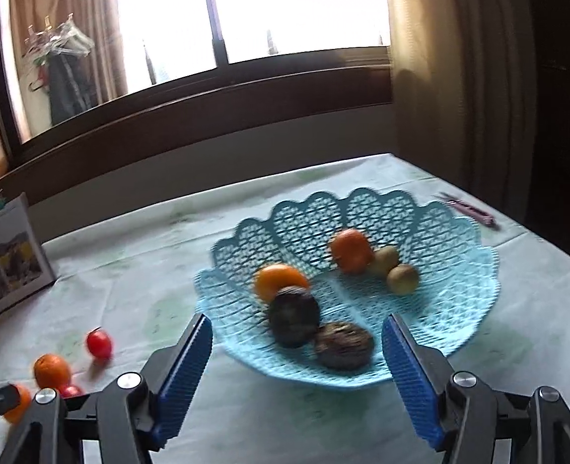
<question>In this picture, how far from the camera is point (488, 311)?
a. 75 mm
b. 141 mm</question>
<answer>b.</answer>
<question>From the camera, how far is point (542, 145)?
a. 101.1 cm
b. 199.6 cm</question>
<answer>a.</answer>
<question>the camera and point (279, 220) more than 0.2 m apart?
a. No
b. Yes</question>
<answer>b.</answer>
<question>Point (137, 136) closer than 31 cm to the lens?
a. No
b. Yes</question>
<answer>a.</answer>
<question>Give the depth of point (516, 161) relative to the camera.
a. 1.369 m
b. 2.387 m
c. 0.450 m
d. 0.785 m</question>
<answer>d.</answer>
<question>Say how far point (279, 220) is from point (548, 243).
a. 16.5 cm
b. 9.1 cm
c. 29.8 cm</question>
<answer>c.</answer>
